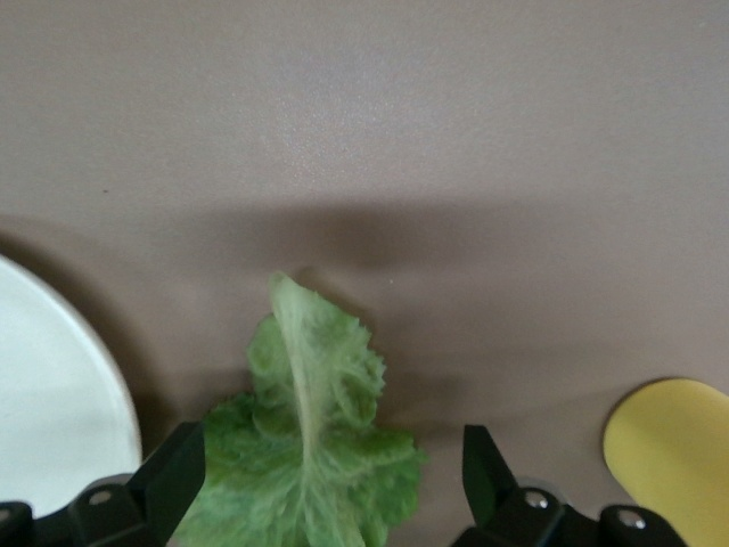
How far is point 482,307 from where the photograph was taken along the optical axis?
0.661ft

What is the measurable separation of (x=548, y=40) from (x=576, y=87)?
0.023 m

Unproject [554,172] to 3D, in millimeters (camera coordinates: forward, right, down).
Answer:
(190, 81, -44)

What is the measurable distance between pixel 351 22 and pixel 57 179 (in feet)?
0.462

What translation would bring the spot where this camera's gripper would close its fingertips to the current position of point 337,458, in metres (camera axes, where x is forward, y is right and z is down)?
(0.029, -0.002, 0.021)

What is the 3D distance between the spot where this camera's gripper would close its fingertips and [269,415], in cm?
4.7

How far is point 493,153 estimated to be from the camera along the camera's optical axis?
0.617 feet

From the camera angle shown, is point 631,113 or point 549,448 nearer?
point 631,113

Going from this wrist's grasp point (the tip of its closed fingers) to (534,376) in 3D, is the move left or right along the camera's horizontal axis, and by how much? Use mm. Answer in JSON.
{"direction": "right", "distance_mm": 90}

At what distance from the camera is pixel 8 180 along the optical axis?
0.187 meters

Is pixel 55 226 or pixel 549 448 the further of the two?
pixel 549 448

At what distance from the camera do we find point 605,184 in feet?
0.628

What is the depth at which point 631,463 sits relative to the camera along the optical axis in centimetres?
19.3

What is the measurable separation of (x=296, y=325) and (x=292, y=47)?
0.113 metres

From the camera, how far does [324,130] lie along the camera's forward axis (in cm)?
18.5

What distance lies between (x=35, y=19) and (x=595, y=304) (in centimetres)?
26.6

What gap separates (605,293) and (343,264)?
0.396 ft

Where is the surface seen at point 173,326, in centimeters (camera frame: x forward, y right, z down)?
(20.1, -8.8, 2.3)

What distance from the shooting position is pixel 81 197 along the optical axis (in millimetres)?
189

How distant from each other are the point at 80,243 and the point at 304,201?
10.1 cm

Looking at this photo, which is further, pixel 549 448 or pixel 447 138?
pixel 549 448

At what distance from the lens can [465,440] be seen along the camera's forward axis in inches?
5.72

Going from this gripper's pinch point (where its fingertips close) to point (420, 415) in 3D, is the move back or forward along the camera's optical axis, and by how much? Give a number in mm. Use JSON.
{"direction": "forward", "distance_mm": 48}

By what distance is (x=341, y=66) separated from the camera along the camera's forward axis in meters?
0.181

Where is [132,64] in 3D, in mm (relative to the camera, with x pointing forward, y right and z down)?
(179, -96, -87)
